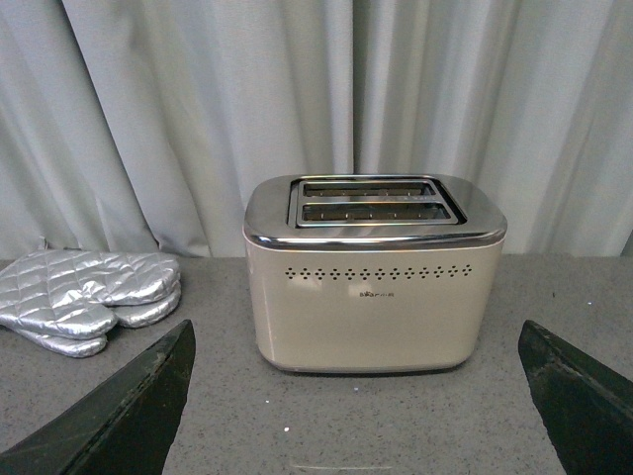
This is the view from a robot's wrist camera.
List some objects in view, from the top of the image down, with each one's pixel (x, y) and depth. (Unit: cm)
1. white curtain: [135, 125]; 50.7 cm
2. cream toaster: [350, 273]; 35.1 cm
3. silver oven mitt: [66, 302]; 49.0 cm

